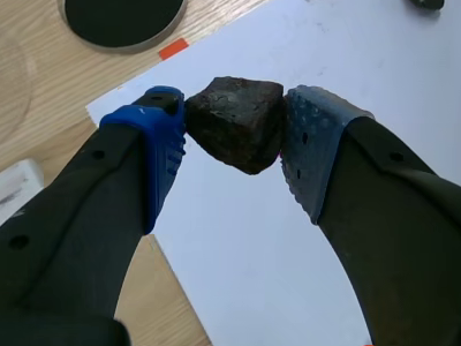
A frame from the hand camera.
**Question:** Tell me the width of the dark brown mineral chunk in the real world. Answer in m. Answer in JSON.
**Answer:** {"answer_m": 0.031}

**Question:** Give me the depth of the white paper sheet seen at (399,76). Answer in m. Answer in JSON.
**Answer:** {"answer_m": 0.284}

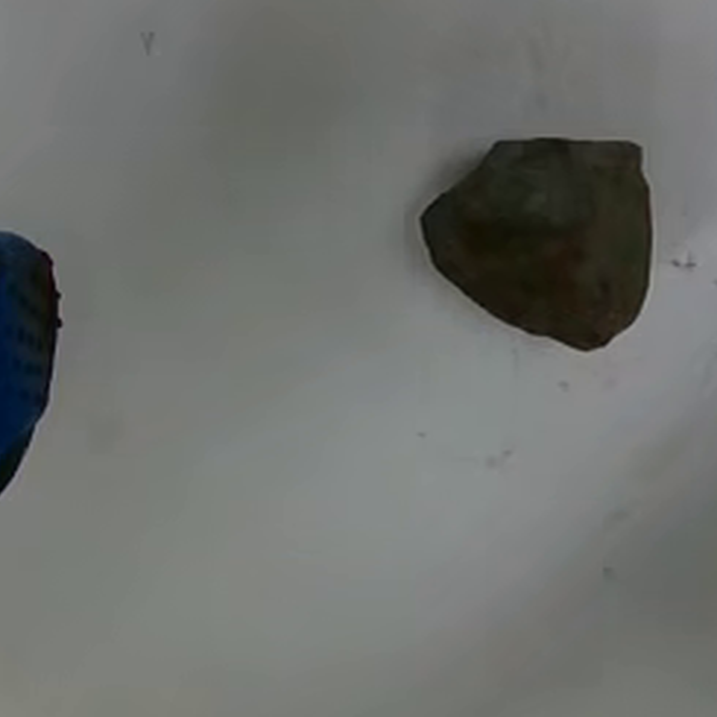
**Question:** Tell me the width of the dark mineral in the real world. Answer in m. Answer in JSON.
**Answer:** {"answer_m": 0.025}

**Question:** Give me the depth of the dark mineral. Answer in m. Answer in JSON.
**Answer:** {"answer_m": 0.118}

